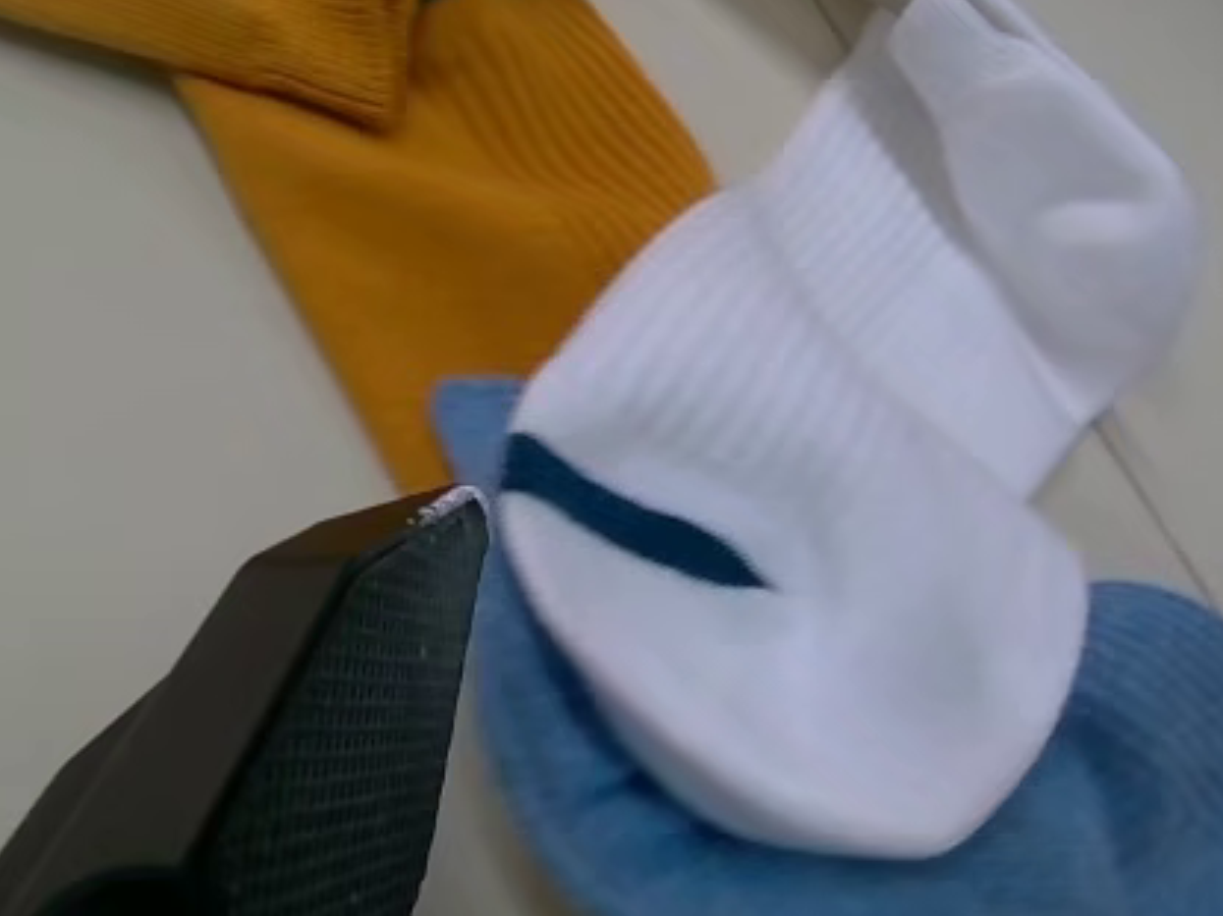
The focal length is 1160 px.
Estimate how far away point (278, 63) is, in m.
0.157
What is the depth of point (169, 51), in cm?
15.2
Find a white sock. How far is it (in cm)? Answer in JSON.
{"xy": [853, 705], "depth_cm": 13.9}
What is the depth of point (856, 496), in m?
0.152
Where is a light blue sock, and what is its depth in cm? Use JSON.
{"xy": [1174, 858], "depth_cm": 16.3}
